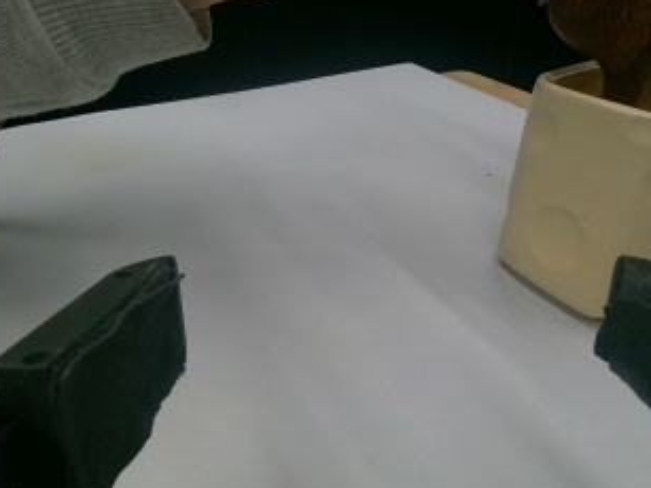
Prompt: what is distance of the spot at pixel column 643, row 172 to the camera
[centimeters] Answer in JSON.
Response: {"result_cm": 17.8}

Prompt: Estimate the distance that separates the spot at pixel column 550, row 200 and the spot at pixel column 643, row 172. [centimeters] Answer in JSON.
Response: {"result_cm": 4.5}

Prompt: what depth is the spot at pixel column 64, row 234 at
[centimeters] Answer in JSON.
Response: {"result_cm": 31.1}

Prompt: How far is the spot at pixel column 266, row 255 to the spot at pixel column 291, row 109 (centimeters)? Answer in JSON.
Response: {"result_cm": 25.0}

